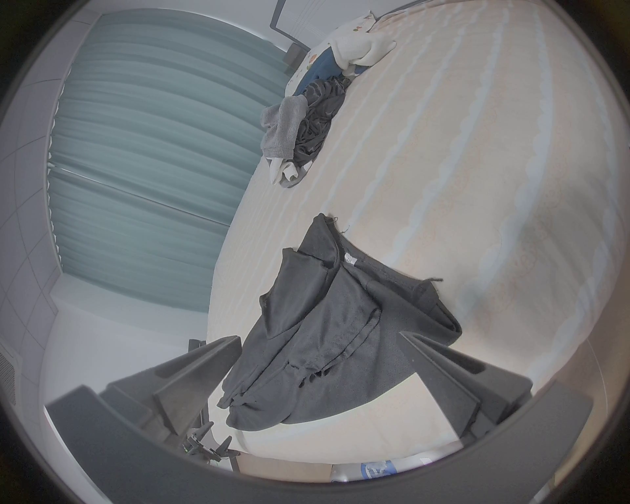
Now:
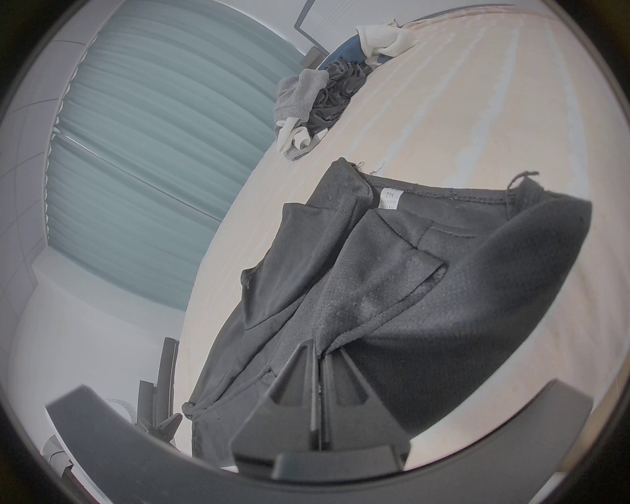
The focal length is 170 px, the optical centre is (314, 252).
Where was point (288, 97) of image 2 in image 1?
[272, 137]
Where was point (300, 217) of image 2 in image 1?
[295, 262]
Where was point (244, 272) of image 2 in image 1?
[261, 297]
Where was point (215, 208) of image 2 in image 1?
[220, 214]
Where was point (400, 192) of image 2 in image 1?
[355, 259]
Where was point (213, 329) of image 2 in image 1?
[240, 334]
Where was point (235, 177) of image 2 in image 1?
[235, 182]
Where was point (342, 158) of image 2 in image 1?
[321, 215]
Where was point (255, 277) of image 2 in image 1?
[269, 300]
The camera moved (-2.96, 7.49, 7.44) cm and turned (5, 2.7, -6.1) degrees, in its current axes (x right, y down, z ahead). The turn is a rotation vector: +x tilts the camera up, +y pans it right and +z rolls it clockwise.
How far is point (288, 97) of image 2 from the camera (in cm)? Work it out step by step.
Match in image 1: (272, 137)
Lens distortion: too large to triangulate
Depth ~ 26.9 cm
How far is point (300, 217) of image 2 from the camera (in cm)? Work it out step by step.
Match in image 1: (295, 262)
Lens distortion: small
Without the rotation = (295, 262) rotated by (-5, -2.7, 6.1) degrees = (285, 275)
Disparity in y = 275 - 217 = 58 px
Pixels from centre = 275 - 252 = 23 px
Depth = (focal length * move down - pixels from centre * move ahead) / disparity = (170 * 7.49 - 23 * 7.44) / 58 = (1273.3 - 171.12) / 58 = 1102.18 / 58 = 19.0 cm
